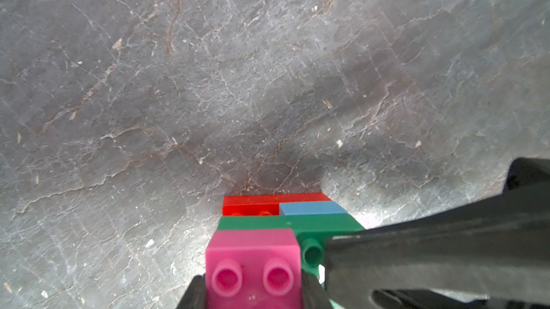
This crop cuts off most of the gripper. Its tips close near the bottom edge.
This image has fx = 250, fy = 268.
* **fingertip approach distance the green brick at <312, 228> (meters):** 0.02
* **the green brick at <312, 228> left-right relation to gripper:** right
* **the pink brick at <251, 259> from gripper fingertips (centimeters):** 2
